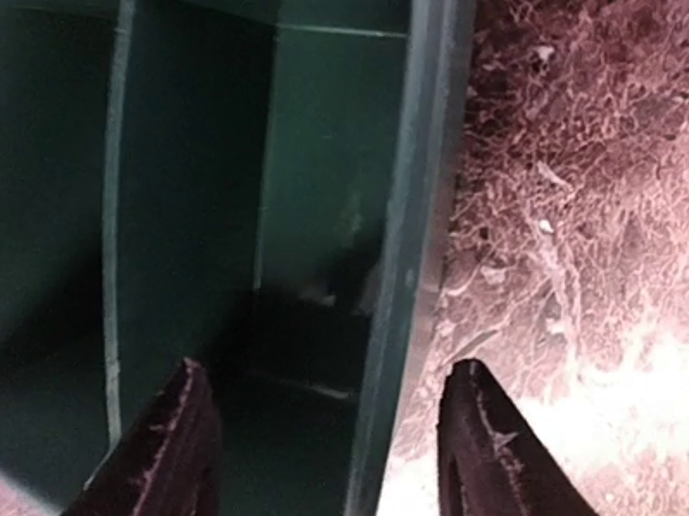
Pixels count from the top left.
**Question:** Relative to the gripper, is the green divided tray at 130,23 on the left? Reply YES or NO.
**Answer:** YES

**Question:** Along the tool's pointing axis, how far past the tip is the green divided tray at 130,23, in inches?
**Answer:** 2.1 inches from the fingertips.

